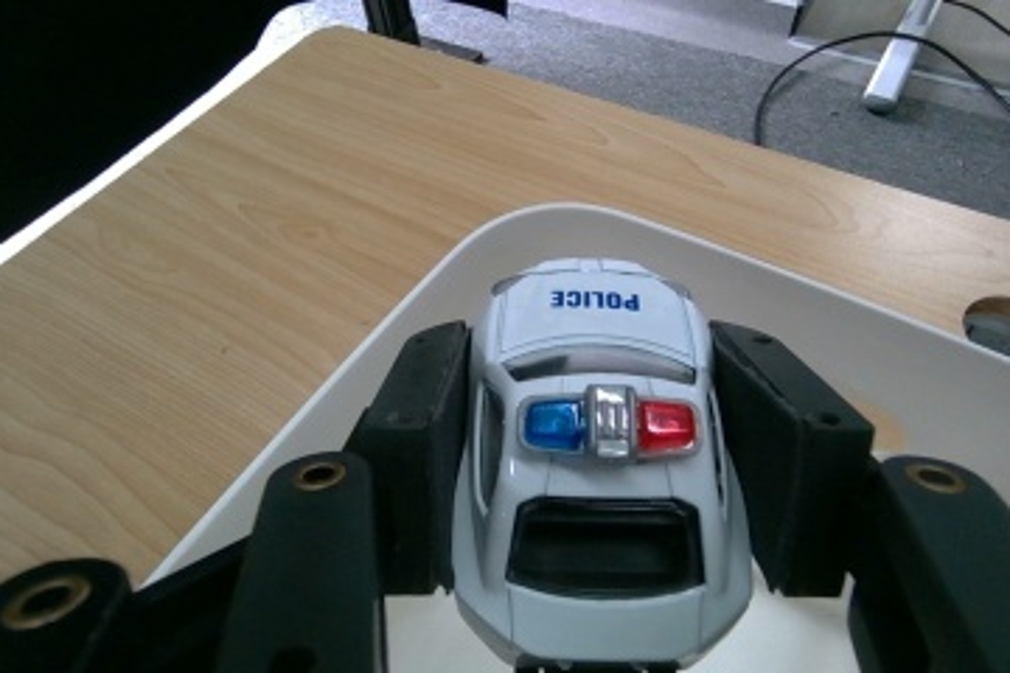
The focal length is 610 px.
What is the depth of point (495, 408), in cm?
9.0
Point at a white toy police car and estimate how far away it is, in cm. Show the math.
Position in the image: (604, 548)
Endpoints: (464, 462), (728, 462)
Size in the image = 728 - 464 = 264 px
True size: about 3.8 cm
Distance from the camera = focal length * true size / size in the image = 610 * 3.8 / 264 = 8.8 cm
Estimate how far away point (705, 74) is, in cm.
150.3
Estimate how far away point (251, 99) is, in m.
0.47
